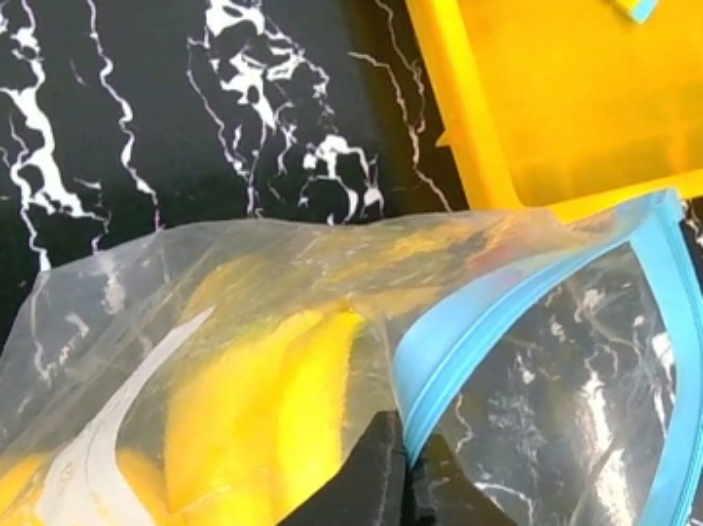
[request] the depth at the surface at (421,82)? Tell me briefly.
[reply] Roughly 39.7 centimetres from the viewpoint.
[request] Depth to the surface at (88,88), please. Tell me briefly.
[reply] It's about 36.6 centimetres away.
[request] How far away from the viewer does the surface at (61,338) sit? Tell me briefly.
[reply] Estimated at 33.2 centimetres.
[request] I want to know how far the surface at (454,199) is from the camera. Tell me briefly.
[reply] The depth is 38.5 centimetres.
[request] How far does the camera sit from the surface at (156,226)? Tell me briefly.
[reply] I'd say 35.6 centimetres.
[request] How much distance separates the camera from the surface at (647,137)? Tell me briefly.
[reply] Maybe 41.1 centimetres.
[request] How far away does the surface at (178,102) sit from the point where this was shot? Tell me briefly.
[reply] I'd estimate 37.2 centimetres.
